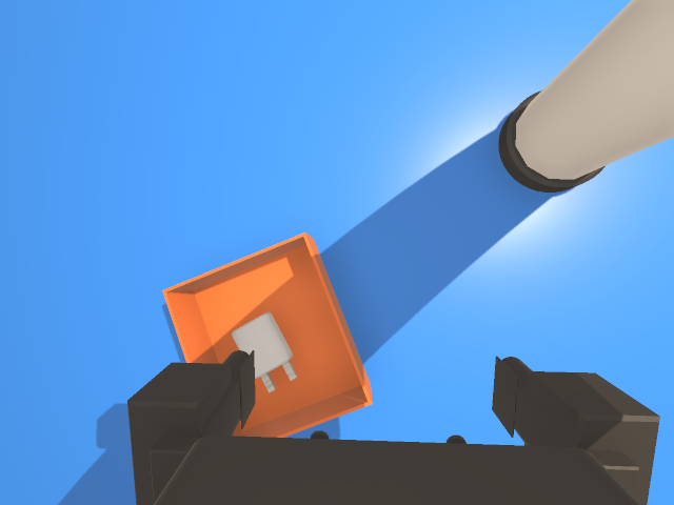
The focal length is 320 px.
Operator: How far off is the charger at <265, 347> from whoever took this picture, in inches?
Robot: 11.1 inches
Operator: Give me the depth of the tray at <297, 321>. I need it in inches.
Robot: 11.8 inches
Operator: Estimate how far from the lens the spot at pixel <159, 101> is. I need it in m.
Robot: 0.331 metres
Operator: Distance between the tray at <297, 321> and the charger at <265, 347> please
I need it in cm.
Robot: 3.7 centimetres
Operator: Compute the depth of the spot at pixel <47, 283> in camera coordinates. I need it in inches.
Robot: 12.8 inches
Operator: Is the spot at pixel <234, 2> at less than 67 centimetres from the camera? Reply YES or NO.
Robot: YES
